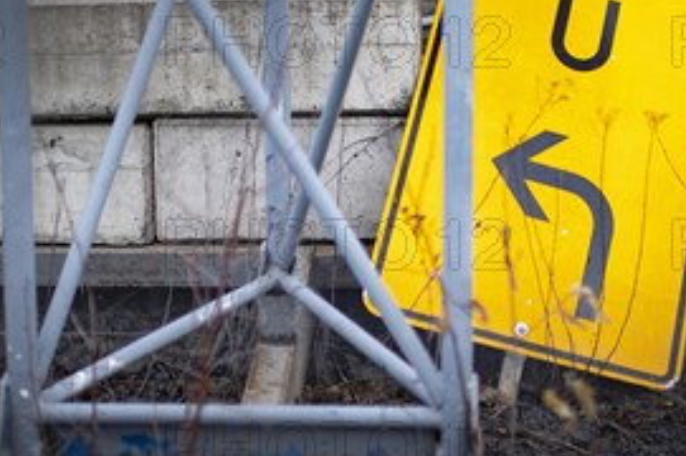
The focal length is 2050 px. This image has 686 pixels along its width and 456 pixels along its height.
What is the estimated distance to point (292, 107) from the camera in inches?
244

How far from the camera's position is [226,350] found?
571cm

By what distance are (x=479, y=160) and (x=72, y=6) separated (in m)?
1.49

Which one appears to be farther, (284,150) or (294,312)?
(294,312)

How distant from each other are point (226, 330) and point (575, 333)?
1.01 m

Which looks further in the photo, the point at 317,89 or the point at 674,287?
the point at 317,89

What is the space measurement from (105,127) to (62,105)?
0.49ft

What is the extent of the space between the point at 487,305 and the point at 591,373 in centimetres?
37

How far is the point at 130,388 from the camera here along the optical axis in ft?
17.9

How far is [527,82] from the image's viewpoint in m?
5.29

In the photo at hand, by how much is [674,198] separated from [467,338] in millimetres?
1187

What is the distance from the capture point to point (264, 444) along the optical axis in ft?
15.6

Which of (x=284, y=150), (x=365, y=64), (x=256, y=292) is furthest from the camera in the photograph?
(x=365, y=64)

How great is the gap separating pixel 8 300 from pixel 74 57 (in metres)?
1.93

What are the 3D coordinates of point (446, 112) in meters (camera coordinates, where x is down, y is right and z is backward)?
(-0.23, 0.21, -4.13)

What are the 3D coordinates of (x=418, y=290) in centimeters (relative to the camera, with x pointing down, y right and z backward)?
(16, 20, -528)

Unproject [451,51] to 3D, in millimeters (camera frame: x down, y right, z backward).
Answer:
(-349, 216, -4087)

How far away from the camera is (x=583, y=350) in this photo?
5.18 metres

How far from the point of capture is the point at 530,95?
208 inches

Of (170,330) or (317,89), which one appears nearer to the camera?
(170,330)

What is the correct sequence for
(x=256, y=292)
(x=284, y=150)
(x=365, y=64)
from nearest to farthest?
(x=284, y=150) < (x=256, y=292) < (x=365, y=64)

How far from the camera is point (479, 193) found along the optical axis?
17.2 ft

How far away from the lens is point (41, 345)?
14.6 ft
